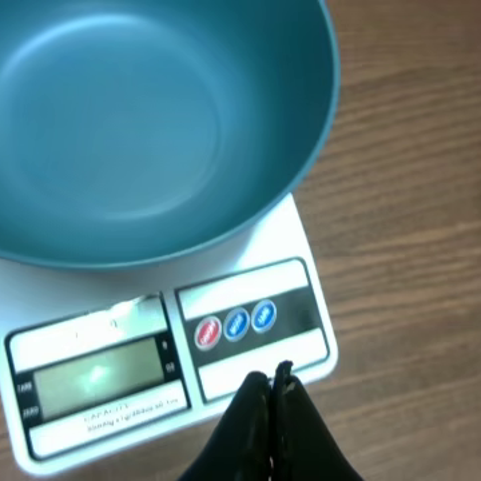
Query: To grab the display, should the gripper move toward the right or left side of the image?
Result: Left.
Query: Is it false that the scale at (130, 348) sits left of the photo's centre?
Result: No.
